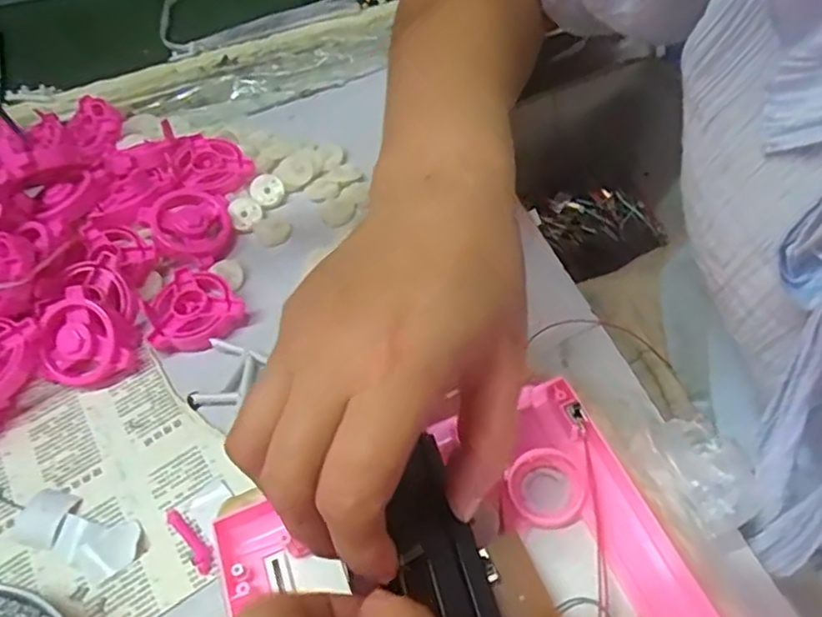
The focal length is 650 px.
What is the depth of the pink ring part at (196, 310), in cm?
38.0
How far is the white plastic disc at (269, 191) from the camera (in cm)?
44.0
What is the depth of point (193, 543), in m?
0.303
